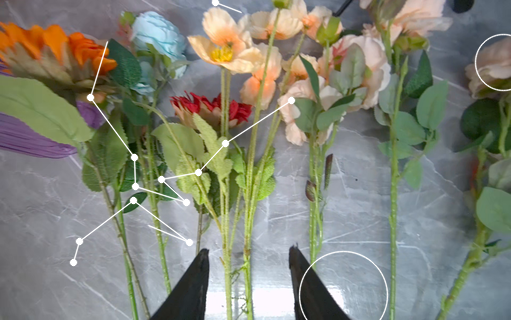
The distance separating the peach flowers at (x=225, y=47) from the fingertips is 17.2 cm.
